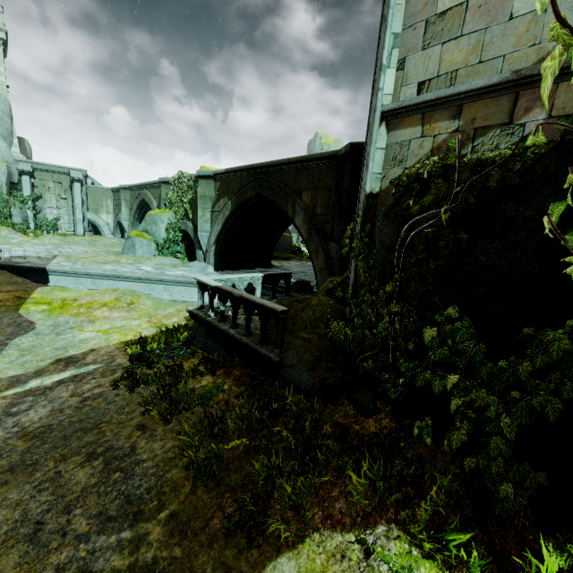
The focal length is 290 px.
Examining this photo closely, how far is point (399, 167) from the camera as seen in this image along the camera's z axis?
204 inches

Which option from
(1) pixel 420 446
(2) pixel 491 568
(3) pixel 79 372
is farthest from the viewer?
(3) pixel 79 372

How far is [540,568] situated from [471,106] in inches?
225

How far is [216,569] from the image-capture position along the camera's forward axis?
2.94 m

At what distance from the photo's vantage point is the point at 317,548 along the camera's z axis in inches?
121

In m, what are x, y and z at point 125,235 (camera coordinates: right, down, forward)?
(-14.62, -4.60, 26.06)

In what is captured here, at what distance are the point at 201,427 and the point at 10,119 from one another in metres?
31.6

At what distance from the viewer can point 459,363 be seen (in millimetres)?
3441

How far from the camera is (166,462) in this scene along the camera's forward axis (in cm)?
421

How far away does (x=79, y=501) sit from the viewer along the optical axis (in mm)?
3684

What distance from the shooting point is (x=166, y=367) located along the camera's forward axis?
6781mm

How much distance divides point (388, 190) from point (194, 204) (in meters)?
13.3

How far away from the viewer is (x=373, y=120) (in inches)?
205

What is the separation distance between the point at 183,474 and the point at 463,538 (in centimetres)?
338

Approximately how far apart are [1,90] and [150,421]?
105 feet

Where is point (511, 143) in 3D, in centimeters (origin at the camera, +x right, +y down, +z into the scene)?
(315, -200, 401)

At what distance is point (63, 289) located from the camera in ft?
40.3

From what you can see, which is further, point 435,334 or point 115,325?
point 115,325

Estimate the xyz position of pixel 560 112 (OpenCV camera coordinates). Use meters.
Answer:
(3.48, -2.21, 3.64)

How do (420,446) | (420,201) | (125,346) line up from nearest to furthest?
(420,446), (420,201), (125,346)

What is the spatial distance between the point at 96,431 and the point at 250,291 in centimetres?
838

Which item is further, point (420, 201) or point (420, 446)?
point (420, 201)

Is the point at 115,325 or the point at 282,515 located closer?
the point at 282,515
